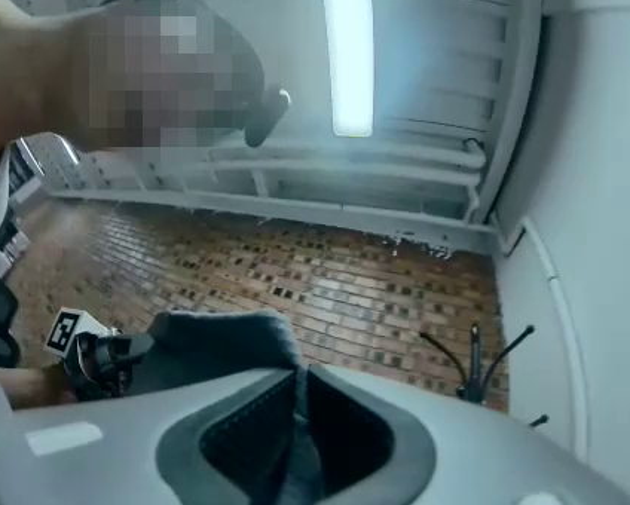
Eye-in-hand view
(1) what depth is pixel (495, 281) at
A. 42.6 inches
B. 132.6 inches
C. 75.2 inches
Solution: A. 42.6 inches
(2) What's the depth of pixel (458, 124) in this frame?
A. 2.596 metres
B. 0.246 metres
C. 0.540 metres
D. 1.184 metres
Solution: D. 1.184 metres
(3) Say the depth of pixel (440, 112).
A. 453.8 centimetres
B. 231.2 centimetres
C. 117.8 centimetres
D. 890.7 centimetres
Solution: C. 117.8 centimetres
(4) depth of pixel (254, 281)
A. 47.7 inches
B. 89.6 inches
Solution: A. 47.7 inches
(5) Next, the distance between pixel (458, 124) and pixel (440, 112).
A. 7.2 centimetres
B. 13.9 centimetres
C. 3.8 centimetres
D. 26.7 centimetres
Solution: B. 13.9 centimetres
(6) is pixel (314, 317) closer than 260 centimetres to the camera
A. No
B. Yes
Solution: B. Yes
